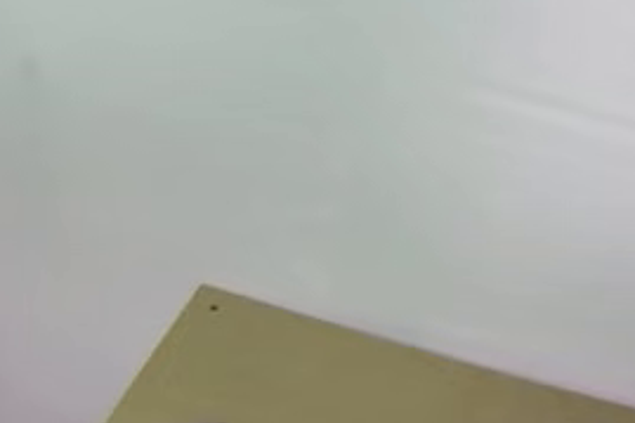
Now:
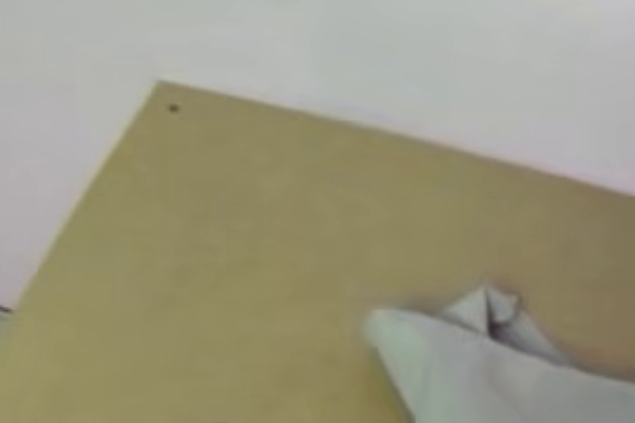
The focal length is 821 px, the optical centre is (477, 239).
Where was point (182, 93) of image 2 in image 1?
[221, 296]
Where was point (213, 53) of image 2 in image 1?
[247, 267]
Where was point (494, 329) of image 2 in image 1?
out of view
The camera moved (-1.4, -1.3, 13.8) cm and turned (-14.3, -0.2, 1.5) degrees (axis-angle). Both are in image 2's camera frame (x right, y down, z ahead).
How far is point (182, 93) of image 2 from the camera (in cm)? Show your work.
In image 1: (221, 296)
Lens distortion: too large to triangulate
Depth by eye ≈ 55.4 cm
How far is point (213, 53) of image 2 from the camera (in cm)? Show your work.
In image 1: (247, 267)
Lens distortion: too large to triangulate
Depth by eye ≈ 54.4 cm
